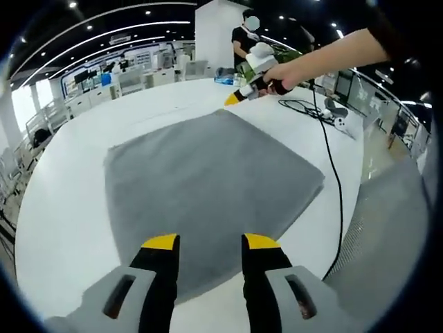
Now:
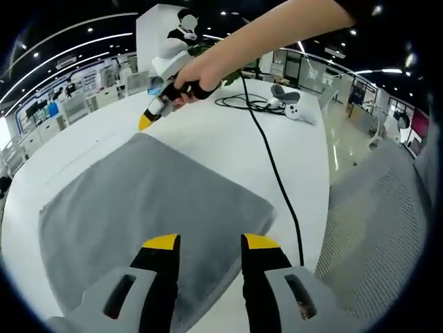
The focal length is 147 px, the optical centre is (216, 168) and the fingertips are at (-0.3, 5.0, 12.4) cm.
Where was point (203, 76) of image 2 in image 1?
[286, 78]
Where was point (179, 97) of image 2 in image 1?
[265, 88]
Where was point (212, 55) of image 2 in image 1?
[296, 65]
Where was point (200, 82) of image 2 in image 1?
[282, 82]
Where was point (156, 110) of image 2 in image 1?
[246, 93]
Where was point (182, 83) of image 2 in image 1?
[269, 79]
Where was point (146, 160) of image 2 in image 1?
[234, 129]
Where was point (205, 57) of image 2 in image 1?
[290, 66]
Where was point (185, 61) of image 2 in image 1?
[273, 64]
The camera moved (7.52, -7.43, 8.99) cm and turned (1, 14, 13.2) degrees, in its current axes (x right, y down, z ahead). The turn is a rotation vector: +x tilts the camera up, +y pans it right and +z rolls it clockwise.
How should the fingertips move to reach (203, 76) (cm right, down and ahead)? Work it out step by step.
In image 1: (286, 78)
Lens distortion: too large to triangulate
Depth by eye: about 19.7 cm
Right of the camera: about -2.0 cm
Down from the camera: about -14.4 cm
Offset = (right, down, depth) - fingertips = (-2.0, -14.4, 19.7) - (-0.3, 5.0, 12.4) = (-1.7, -19.4, 7.3) cm
If I closed now, would that point be between the fingertips? no
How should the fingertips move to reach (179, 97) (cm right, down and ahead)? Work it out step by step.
In image 1: (265, 88)
Lens distortion: too large to triangulate
Depth by eye: about 24.5 cm
Right of the camera: about -6.9 cm
Down from the camera: about -13.2 cm
Offset = (right, down, depth) - fingertips = (-6.9, -13.2, 24.5) - (-0.3, 5.0, 12.4) = (-6.6, -18.2, 12.1) cm
If I closed now, would that point be between the fingertips? no
